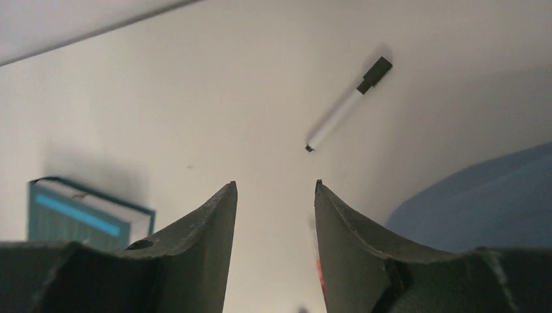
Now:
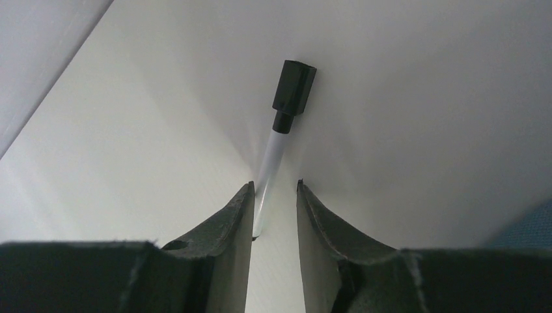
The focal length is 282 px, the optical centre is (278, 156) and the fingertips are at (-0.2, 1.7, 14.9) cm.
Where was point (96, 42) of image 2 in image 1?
out of view
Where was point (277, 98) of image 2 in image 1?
[368, 73]
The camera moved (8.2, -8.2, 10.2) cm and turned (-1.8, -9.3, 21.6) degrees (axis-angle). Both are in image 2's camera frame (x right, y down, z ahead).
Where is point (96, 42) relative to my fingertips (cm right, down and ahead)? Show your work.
Same point in image 1: out of view, so can't triangulate
Estimated depth: about 17.9 cm
Right of the camera: about -11.7 cm
Down from the camera: about -7.3 cm
Offset = (right, down, depth) - fingertips = (-11.7, -7.3, 17.9) - (-0.2, 1.7, 14.9) = (-11.5, -9.0, 3.0) cm
Would closing now pinch that exact spot? no
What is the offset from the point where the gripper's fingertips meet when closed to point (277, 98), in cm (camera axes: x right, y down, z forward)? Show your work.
Same point in image 1: (368, 73)
Lens distortion: small
Corrected for the turn = (368, 73) rotated by (1.8, 9.3, -21.6) degrees = (379, 20)
Parallax in x = 379 - 277 = 102 px
Pixels from centre = 379 - 278 = 101 px
Depth = (focal length * move right - pixels from centre * move ahead) / parallax = (282 * 8.2 - 101 * 10.2) / 102 = (2312.4 - 1030.2) / 102 = 1282.2 / 102 = 12.6 cm
Right of the camera = (x - centre x) * depth / focal length = (277 - 278) * 12.6 / 282 = 0.0 cm
Down from the camera = (y - centre y) * depth / focal length = (98 - 156) * 12.6 / 282 = -2.6 cm
Offset = (right, down, depth) - fingertips = (0.0, -2.6, 12.6) - (-0.2, 1.7, 14.9) = (0.2, -4.3, -2.3) cm
Would closing now pinch that exact spot? no
